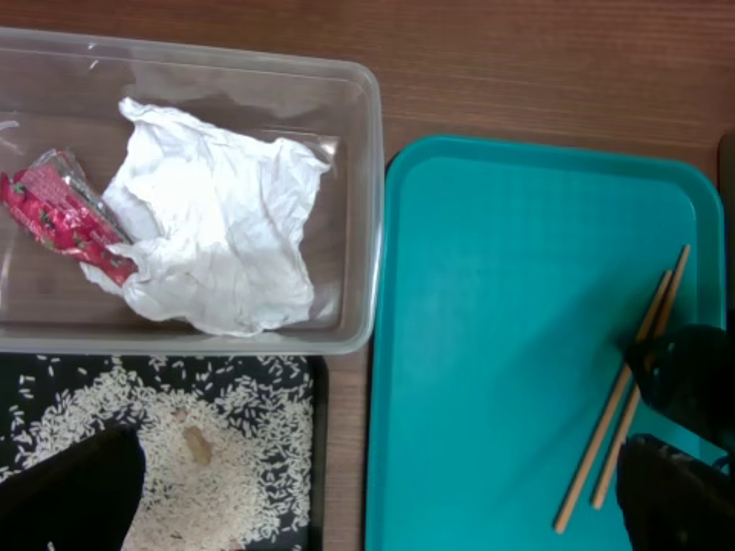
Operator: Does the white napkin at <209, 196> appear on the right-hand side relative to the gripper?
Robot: Nope.
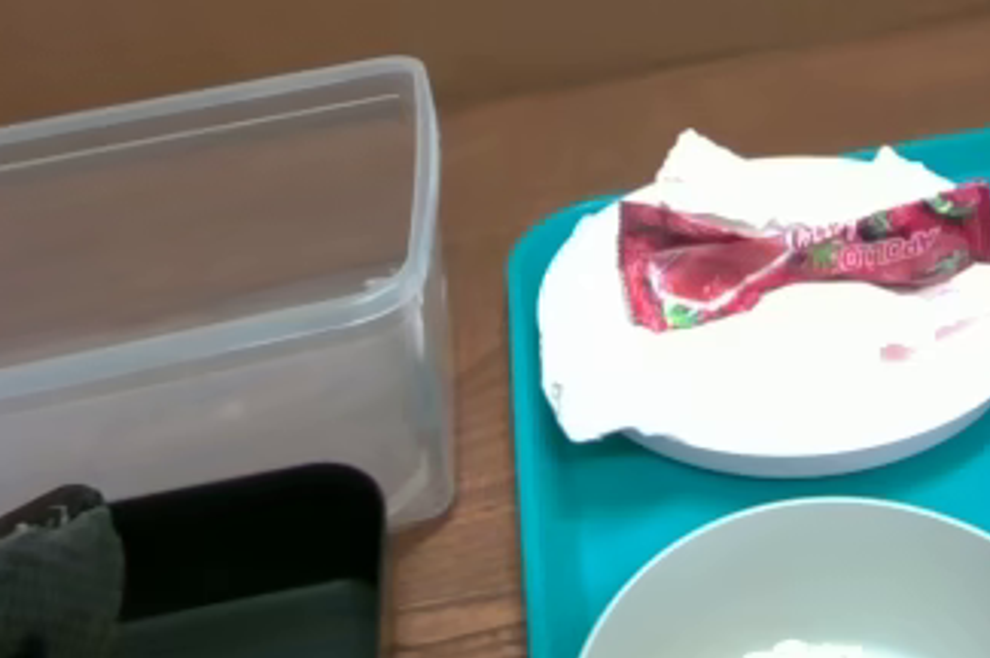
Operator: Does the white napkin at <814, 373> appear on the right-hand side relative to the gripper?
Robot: Yep.
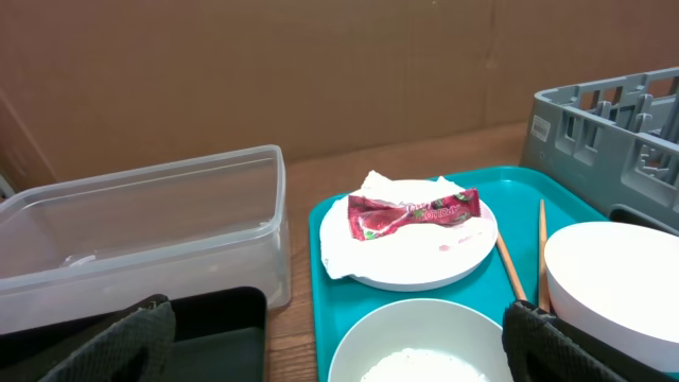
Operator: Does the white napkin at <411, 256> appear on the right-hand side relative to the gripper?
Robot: Yep.
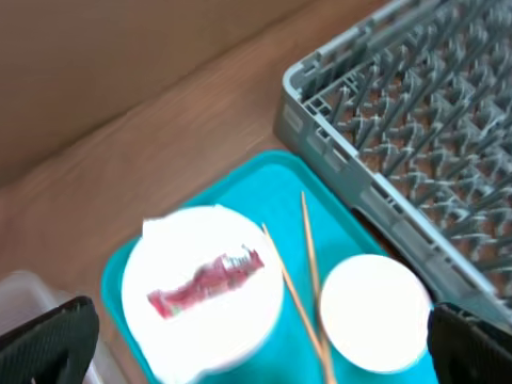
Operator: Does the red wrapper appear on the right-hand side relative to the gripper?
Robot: Nope.
